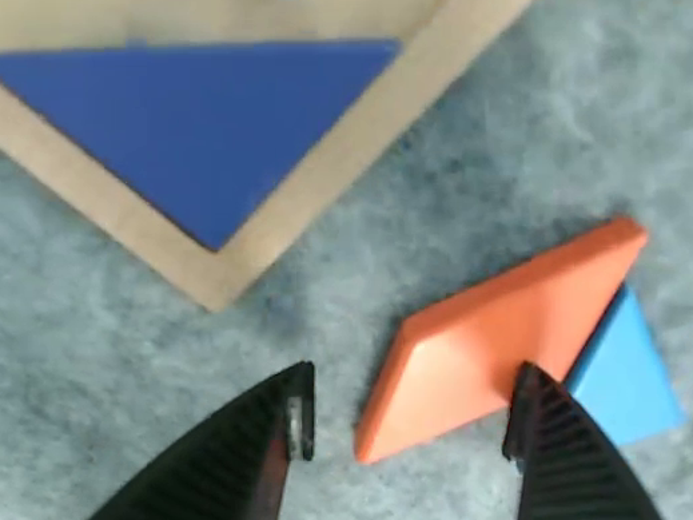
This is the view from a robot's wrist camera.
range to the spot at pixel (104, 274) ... 12.2cm
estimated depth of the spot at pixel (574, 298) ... 11.1cm
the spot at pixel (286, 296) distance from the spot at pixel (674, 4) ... 8.5cm
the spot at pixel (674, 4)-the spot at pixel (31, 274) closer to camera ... the spot at pixel (674, 4)
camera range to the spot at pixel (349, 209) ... 11.4cm
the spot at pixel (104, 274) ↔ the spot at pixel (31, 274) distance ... 1.5cm
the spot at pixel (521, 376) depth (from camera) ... 11.5cm
